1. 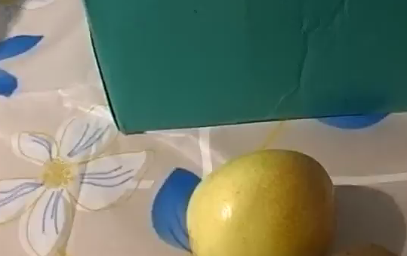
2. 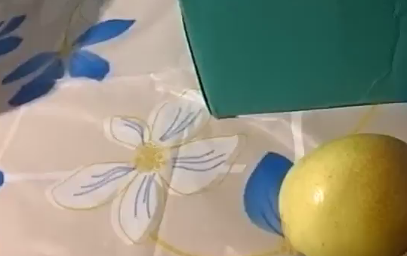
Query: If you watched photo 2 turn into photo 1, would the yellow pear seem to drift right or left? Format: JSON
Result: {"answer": "left"}
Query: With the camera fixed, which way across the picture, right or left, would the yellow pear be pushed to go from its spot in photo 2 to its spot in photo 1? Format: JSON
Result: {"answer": "left"}
